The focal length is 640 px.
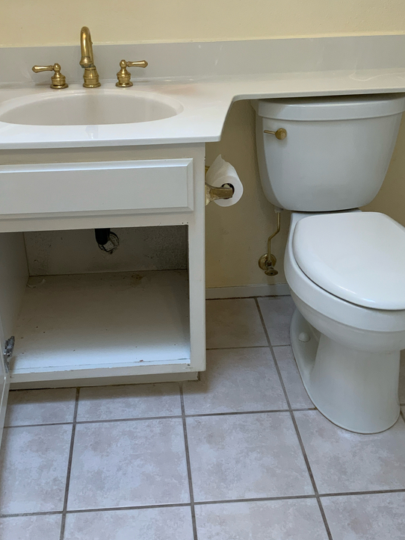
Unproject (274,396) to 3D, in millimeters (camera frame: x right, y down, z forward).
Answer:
(192, 336, 1717)

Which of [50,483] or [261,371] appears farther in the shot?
[261,371]

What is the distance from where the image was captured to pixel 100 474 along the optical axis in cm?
148

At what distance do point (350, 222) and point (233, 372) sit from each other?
525 mm

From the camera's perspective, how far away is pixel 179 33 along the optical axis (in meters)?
1.72

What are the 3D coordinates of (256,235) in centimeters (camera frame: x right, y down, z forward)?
(17, -11, 203)

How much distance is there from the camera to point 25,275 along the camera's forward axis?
6.61ft

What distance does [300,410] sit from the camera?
167 centimetres

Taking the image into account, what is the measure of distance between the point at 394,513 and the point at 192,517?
0.43m

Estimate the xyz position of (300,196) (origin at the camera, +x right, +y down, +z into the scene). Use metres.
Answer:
(0.27, -0.20, 1.75)

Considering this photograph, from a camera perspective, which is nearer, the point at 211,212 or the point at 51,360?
the point at 51,360

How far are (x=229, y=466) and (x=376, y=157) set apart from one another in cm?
88

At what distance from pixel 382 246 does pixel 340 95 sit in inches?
16.3

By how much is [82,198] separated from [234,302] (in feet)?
2.77

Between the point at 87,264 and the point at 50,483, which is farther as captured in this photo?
the point at 87,264

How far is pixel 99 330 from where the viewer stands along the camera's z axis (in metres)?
1.78

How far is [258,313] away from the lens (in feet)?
6.73

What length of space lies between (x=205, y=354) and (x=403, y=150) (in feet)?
2.88

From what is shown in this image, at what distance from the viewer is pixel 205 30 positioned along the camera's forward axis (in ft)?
5.65

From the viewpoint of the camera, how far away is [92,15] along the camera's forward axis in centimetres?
167

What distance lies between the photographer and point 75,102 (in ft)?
5.47

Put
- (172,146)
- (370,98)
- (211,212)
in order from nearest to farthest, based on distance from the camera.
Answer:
(172,146) → (370,98) → (211,212)

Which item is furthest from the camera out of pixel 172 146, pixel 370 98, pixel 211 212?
pixel 211 212
